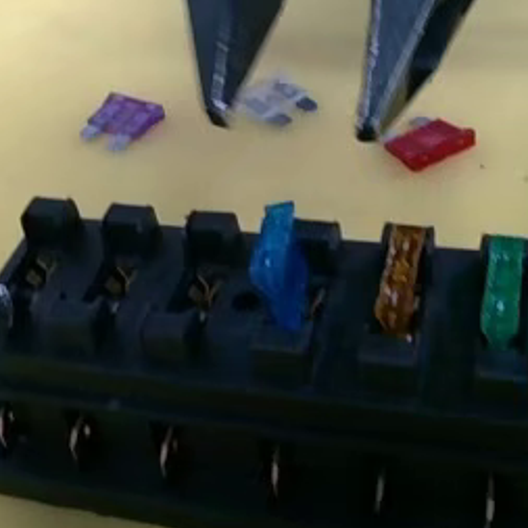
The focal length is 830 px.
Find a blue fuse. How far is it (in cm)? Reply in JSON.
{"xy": [276, 261], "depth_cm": 13.3}
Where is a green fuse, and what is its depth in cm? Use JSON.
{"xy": [508, 251], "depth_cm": 12.7}
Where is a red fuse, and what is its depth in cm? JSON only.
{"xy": [428, 145], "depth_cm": 20.9}
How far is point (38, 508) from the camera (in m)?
0.149
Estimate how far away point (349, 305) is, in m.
0.135
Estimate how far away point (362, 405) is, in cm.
12.1
